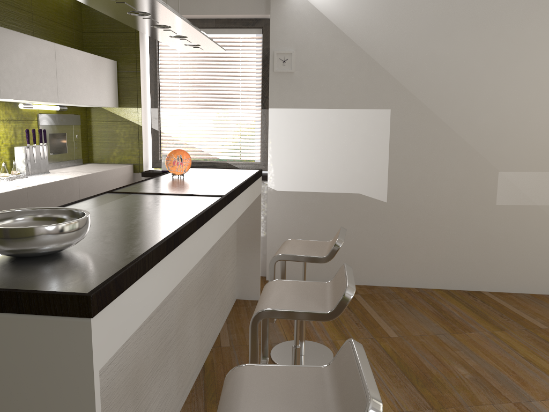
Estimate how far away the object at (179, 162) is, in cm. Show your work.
Edge pixels: (178, 149), (178, 175)
Actual span: about 18.3 cm
Span in the image = 175 - 149 = 26 px
Focal length: about 480 px
Distance = focal length * actual span / span in the image = 480 * 18.3 / 26 = 337.8 cm
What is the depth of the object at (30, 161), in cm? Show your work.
Edge pixels: (14, 160), (48, 160)
Actual span: about 25.5 cm
Span in the image = 48 - 14 = 34 px
Distance = focal length * actual span / span in the image = 480 * 25.5 / 34 = 360.0 cm
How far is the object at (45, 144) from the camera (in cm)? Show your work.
Edge pixels: (44, 129), (46, 156)
Actual span: about 21.3 cm
Span in the image = sqrt((46 - 44)^2 + (156 - 129)^2) = 27 px
Distance = focal length * actual span / span in the image = 480 * 21.3 / 27 = 378.7 cm
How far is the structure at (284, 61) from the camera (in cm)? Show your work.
Edge pixels: (284, 51), (284, 71)
Actual span: about 18.0 cm
Span in the image = 71 - 51 = 20 px
Distance = focal length * actual span / span in the image = 480 * 18.0 / 20 = 432.0 cm
